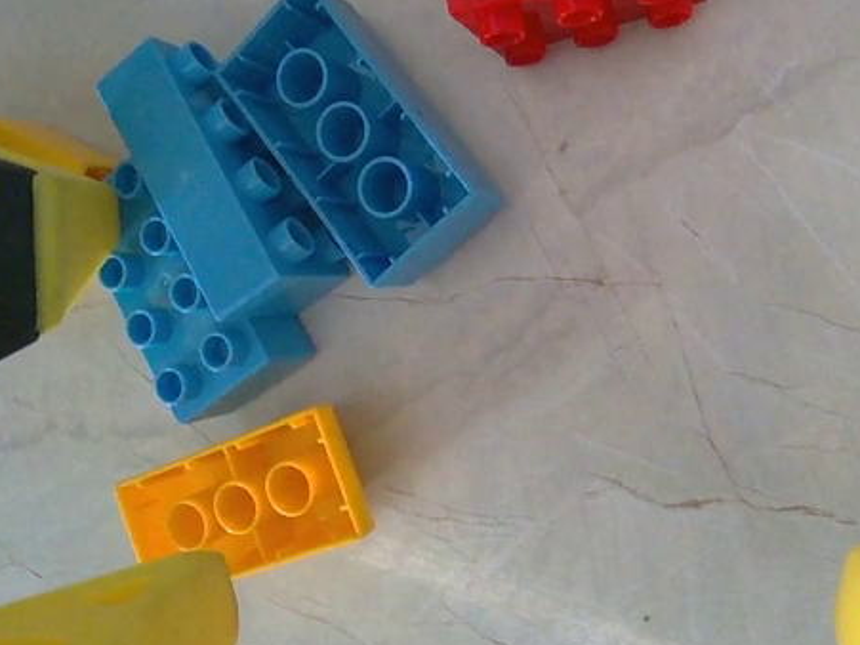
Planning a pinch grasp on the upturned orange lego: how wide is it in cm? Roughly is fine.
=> 3 cm.
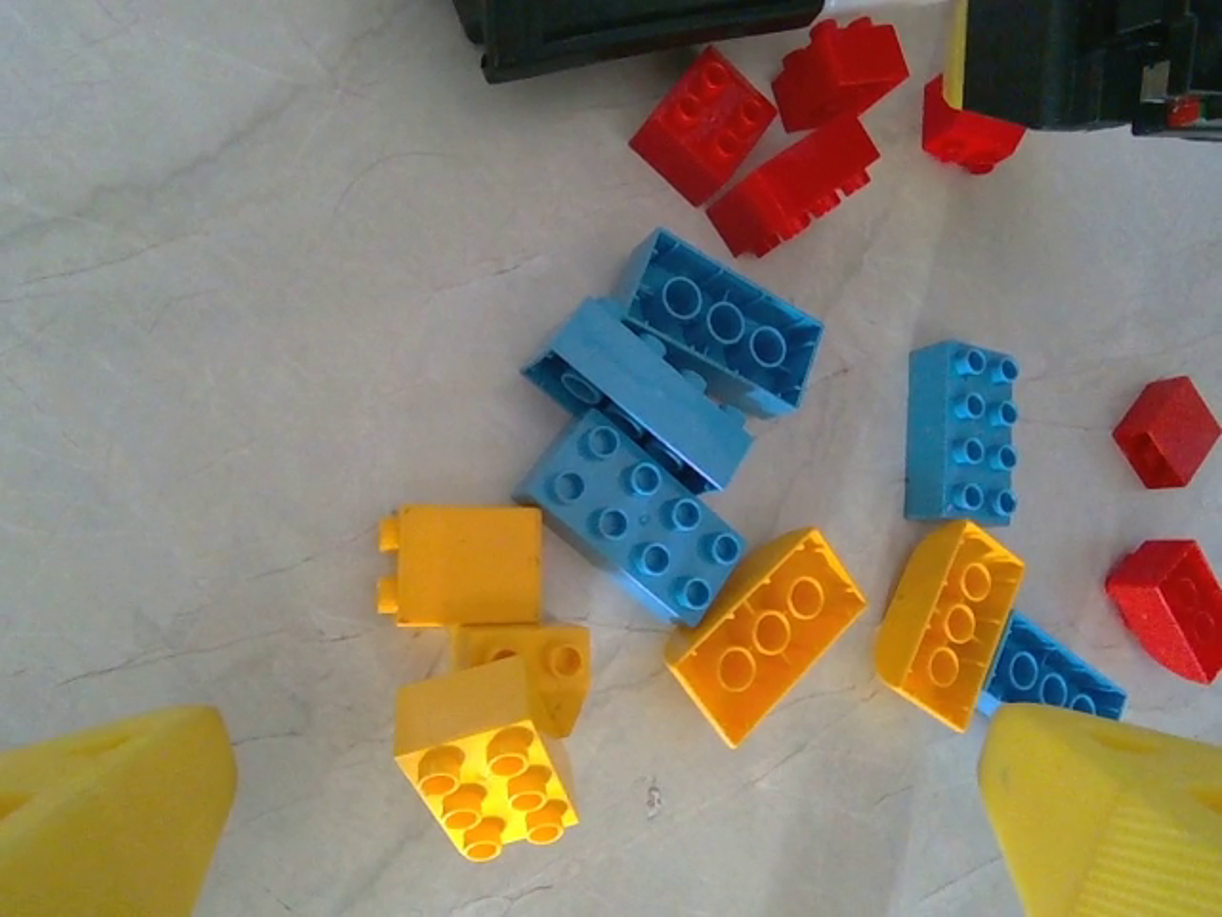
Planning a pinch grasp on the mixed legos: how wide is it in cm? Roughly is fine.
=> 3 cm.
